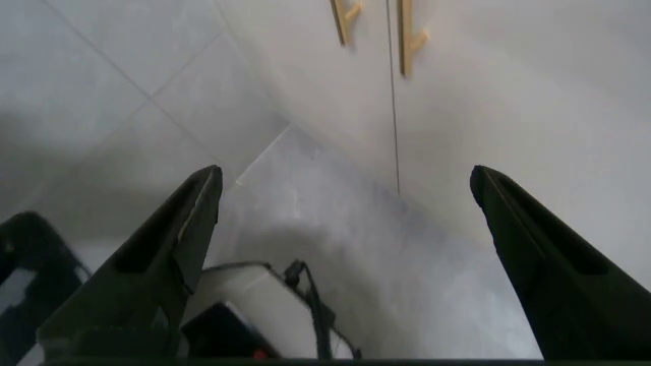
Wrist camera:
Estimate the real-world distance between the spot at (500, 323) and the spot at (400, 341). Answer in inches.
9.4 in

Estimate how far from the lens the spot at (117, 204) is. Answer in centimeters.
83.1 cm

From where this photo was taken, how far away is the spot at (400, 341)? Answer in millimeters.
837 mm

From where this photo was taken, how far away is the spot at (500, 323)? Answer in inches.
30.6 in

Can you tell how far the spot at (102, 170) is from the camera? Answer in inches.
29.3 in

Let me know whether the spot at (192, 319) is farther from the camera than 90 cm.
no

